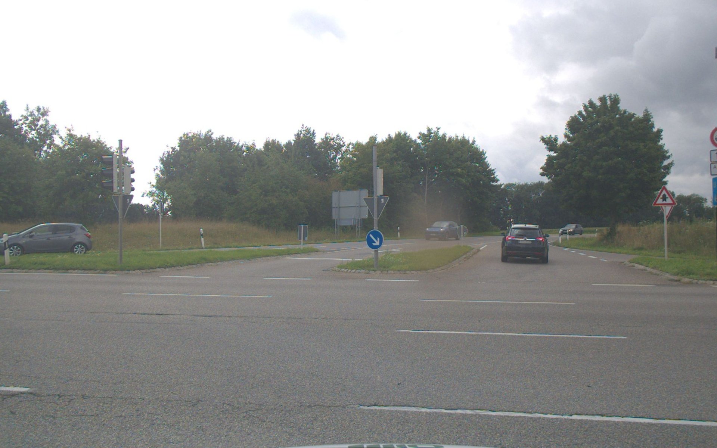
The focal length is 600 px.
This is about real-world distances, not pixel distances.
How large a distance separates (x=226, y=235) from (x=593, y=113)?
2958cm

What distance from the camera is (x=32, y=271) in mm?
18392

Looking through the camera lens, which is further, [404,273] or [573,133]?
[573,133]

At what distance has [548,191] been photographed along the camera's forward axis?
49.9 metres

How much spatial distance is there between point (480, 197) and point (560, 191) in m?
29.2

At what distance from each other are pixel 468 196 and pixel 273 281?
59773 millimetres

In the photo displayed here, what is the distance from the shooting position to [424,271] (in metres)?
18.5

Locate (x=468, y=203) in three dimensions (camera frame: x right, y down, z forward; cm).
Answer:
(1354, -214, 7857)

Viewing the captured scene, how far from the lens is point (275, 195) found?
4873 centimetres

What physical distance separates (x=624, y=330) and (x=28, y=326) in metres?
8.63

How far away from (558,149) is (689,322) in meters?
39.8

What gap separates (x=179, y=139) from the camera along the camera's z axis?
64.2 m

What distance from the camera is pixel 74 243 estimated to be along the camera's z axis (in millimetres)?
27202

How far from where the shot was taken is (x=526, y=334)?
26.7 ft

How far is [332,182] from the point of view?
5678cm

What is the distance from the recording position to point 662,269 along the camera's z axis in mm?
19306

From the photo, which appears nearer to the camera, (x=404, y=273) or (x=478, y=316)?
(x=478, y=316)

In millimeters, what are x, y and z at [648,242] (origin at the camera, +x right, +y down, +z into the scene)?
(18578, 1352, 39506)

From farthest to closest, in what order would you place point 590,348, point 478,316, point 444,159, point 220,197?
1. point 444,159
2. point 220,197
3. point 478,316
4. point 590,348

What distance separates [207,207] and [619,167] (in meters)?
34.7

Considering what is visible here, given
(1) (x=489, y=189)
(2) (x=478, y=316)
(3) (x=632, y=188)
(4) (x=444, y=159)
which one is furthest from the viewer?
(1) (x=489, y=189)

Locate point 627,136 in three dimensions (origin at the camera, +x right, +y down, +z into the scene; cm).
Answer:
(1987, -604, 4554)

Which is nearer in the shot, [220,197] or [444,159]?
[220,197]
